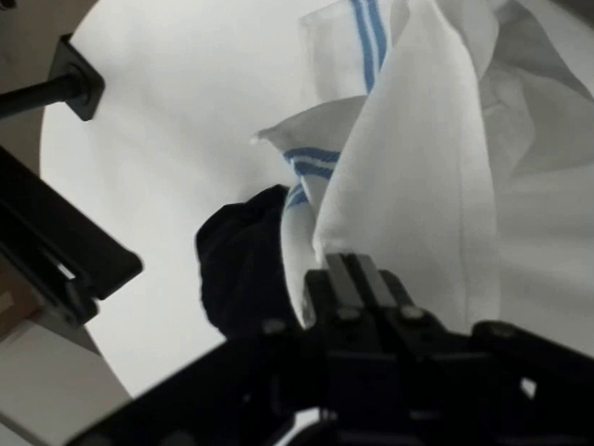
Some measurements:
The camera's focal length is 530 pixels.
1. Please compare point x=316, y=51 and point x=95, y=19 and say which is nearer to the camera.
point x=316, y=51
2. what is distance between point x=14, y=378 and point x=95, y=19
I need it in centimeters.
334
3. Which object has the greater depth, point x=66, y=385 or point x=204, y=138?
point x=66, y=385
